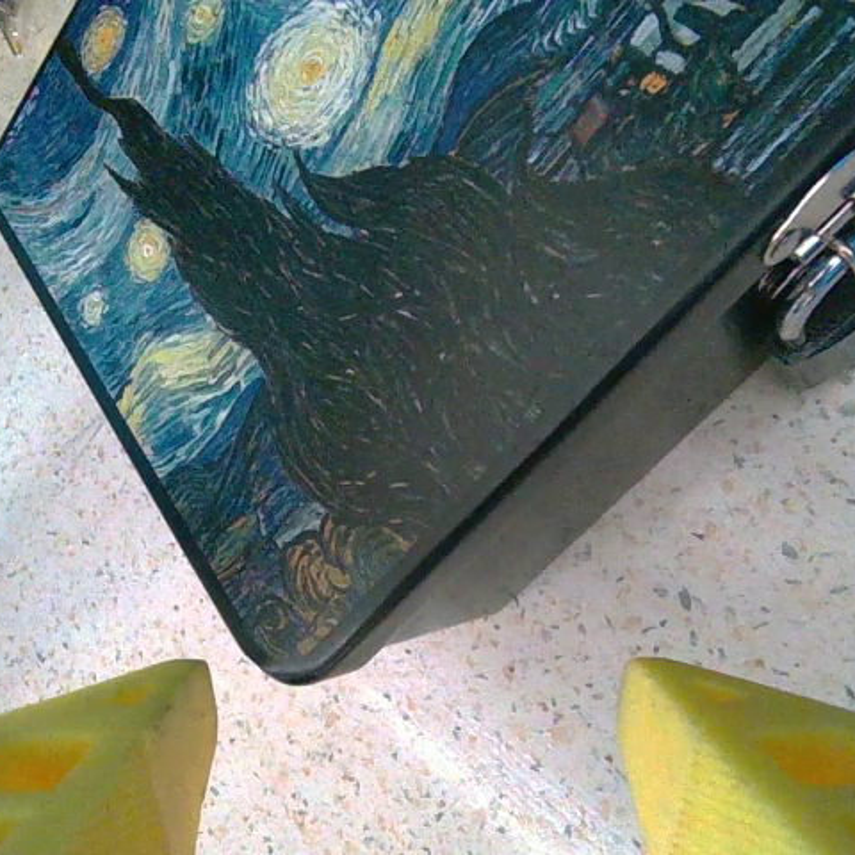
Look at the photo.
[INFO] shift to point the fingers at the black box located at <421, 268>: right: 1 millimetre and up: 45 millimetres
[INFO] remaining stroke from the fingertips to the black box located at <421, 268>: 52 millimetres
